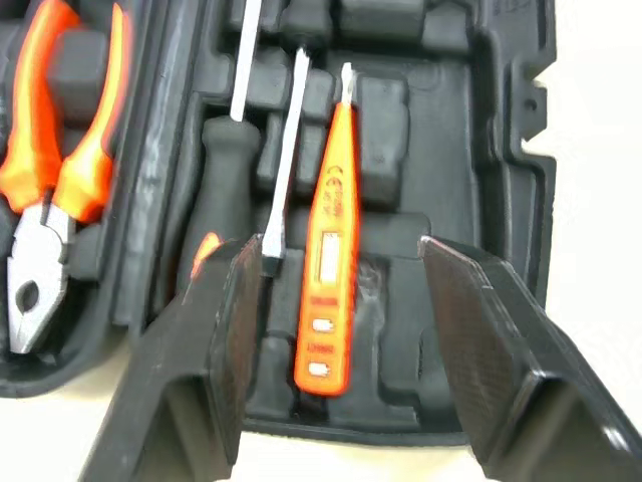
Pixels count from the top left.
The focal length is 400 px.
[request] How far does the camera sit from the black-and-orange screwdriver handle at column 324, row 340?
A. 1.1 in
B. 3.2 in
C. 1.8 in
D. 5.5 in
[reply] D. 5.5 in
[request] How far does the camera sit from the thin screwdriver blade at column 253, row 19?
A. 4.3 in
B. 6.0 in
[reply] B. 6.0 in
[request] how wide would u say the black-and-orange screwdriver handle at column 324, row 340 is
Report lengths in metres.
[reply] 0.019 m.
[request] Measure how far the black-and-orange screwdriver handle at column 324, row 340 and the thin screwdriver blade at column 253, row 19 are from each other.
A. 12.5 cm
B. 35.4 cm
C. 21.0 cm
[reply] A. 12.5 cm
